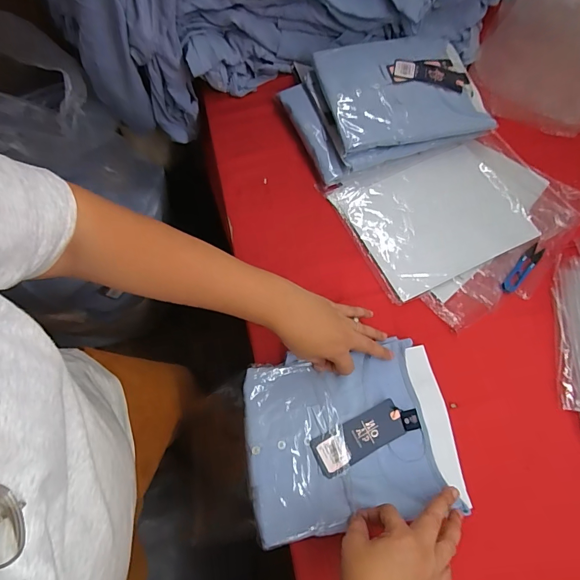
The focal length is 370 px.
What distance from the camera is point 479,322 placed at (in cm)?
55.8

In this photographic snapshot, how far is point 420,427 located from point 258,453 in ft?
0.69

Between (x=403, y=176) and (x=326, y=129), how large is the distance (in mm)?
156

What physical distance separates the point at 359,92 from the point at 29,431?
63.7cm

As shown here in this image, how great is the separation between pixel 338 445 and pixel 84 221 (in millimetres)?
377

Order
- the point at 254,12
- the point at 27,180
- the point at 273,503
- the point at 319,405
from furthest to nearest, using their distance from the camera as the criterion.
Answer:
the point at 254,12, the point at 319,405, the point at 273,503, the point at 27,180

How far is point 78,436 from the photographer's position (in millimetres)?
291

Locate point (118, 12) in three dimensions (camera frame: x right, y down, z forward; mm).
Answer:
(-273, -442, 577)

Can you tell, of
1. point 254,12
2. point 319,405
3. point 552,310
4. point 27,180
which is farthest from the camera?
point 254,12

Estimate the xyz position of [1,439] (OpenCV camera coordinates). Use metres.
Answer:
(-0.160, 0.083, 0.203)

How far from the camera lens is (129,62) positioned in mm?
646

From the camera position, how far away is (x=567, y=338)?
539mm

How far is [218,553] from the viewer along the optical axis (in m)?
1.02

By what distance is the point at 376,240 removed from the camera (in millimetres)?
605

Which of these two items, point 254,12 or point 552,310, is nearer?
point 552,310

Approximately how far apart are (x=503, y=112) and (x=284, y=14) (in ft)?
1.45

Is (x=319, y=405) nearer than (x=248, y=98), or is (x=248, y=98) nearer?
(x=319, y=405)

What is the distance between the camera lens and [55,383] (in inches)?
10.03

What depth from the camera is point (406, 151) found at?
0.63 meters

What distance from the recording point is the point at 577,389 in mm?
509

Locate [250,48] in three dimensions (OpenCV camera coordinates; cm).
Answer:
(-7.4, -44.4, 67.7)

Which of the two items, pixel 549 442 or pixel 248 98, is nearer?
pixel 549 442

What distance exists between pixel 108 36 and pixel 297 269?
50.2 centimetres
